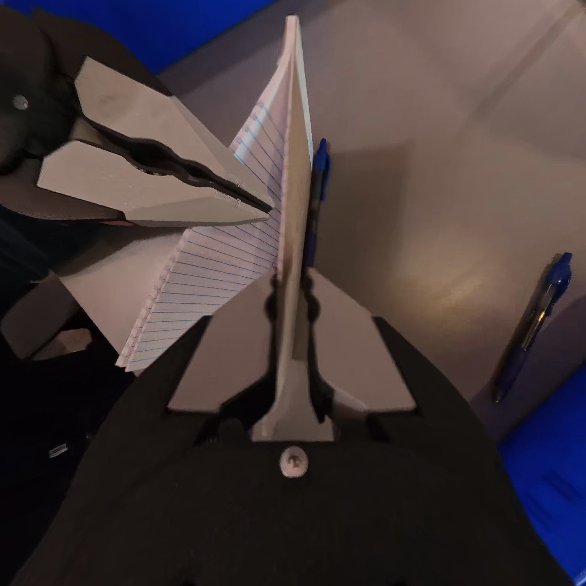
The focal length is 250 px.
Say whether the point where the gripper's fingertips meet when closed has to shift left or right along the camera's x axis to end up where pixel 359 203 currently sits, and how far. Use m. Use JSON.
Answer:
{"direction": "right", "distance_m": 0.064}

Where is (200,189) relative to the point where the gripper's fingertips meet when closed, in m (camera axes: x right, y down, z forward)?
(-0.041, -0.032, -0.042)

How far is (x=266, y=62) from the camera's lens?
24.1 cm

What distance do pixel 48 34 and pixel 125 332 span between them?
0.24 metres

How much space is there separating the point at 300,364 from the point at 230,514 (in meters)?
0.21

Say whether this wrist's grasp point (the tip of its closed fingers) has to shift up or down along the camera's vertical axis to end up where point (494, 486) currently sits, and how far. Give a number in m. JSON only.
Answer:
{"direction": "down", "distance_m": 0.054}

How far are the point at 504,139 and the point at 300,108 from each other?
201 mm

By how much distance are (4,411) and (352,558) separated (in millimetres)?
429

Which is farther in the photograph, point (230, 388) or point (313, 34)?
point (313, 34)

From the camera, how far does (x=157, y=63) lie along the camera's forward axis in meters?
0.24

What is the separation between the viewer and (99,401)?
0.35m

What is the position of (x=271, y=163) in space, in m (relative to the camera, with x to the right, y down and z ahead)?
(-0.012, -0.073, 0.138)

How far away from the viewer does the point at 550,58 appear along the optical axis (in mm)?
208

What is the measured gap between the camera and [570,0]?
205mm

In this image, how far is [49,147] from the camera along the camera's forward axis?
0.381 feet

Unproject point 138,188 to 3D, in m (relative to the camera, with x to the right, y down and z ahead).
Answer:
(-0.069, -0.047, 0.110)

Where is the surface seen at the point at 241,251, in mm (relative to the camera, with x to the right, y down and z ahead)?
(-35, -28, 167)

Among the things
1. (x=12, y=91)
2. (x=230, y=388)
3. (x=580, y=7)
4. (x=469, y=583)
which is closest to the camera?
(x=469, y=583)

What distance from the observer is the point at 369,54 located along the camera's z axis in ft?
0.75

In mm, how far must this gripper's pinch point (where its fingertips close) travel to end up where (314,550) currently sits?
126

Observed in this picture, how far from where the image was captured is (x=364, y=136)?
0.23 metres

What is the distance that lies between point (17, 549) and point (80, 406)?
0.444ft

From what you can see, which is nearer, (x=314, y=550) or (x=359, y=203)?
(x=314, y=550)

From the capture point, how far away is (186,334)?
8.6cm

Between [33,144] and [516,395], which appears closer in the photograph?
[33,144]

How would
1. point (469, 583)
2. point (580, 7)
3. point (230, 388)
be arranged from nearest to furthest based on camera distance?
point (469, 583) < point (230, 388) < point (580, 7)

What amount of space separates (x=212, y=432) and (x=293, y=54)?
6.17 inches
